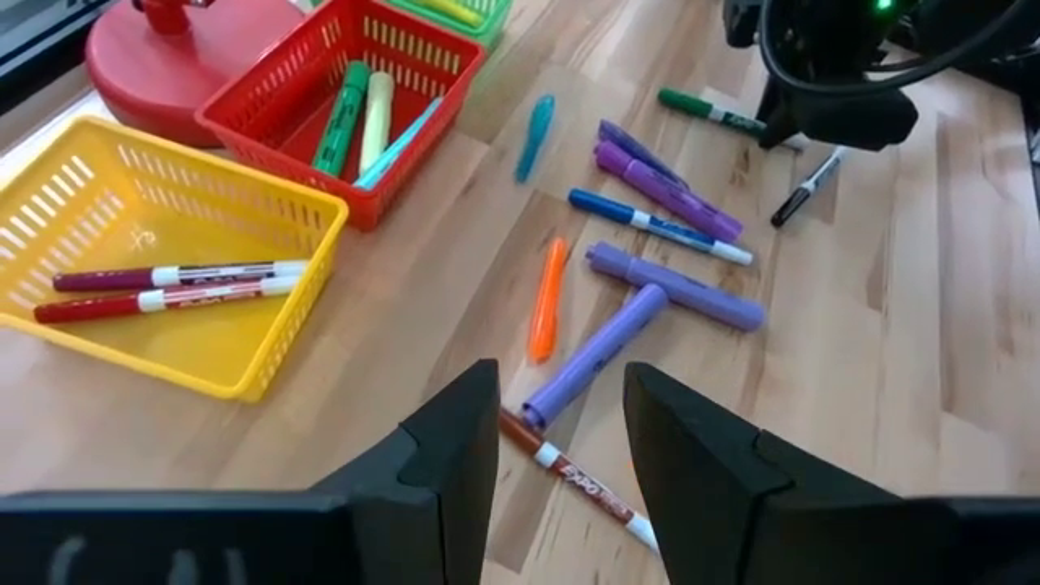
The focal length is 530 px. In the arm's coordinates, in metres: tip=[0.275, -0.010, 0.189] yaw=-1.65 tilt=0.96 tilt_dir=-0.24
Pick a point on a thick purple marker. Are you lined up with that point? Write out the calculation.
Thick purple marker: at (543, 407)
Going straight down, the gripper lands at: (466, 541)
Gap right in the image ≈ 0.036 m
Gap up in the image ≈ 0.065 m
Image right, in the arm's axes = (cos(yaw), sin(yaw)) = (cos(-1.65), sin(-1.65)) = (-0.079, -0.997)
Image up, in the arm's axes = (-sin(yaw), cos(yaw)) = (0.997, -0.079)
Move = gap right × image right + gap up × image up = 0.036 × (-0.079, -0.997) + 0.065 × (0.997, -0.079) = (0.062, -0.041) m
New position = tip + move = (0.275, -0.010) + (0.062, -0.041) = (0.337, -0.051) m
Distance to move = √(0.062² + (-0.041)²) = 0.074 m
Lined up (within 0.02 m)? 0.074 ≥ 0.02, so no
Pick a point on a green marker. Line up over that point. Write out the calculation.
Green marker: at (330, 155)
Going straight down, the gripper lands at: (466, 541)
Gap right in the image ≈ -0.104 m
Gap up in the image ≈ 0.222 m
Image right, in the arm's axes = (cos(yaw), sin(yaw)) = (cos(-1.65), sin(-1.65)) = (-0.079, -0.997)
Image up, in the arm's axes = (-sin(yaw), cos(yaw)) = (0.997, -0.079)
Move = gap right × image right + gap up × image up = -0.104 × (-0.079, -0.997) + 0.222 × (0.997, -0.079) = (0.230, 0.086) m
New position = tip + move = (0.275, -0.010) + (0.230, 0.086) = (0.505, 0.076) m
Distance to move = √(0.230² + 0.086²) = 0.246 m
Lined up to begin with (within 0.02 m)? 0.246 ≥ 0.02, so no
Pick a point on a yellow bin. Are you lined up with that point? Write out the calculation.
Yellow bin: at (124, 202)
Going straight down, the gripper lands at: (466, 541)
Gap right in the image ≈ -0.212 m
Gap up in the image ≈ 0.172 m
Image right, in the arm's axes = (cos(yaw), sin(yaw)) = (cos(-1.65), sin(-1.65)) = (-0.079, -0.997)
Image up, in the arm's axes = (-sin(yaw), cos(yaw)) = (0.997, -0.079)
Move = gap right × image right + gap up × image up = -0.212 × (-0.079, -0.997) + 0.172 × (0.997, -0.079) = (0.188, 0.198) m
New position = tip + move = (0.275, -0.010) + (0.188, 0.198) = (0.463, 0.188) m
Distance to move = √(0.188² + 0.198²) = 0.273 m
Lined up (within 0.02 m)? 0.273 ≥ 0.02, so no
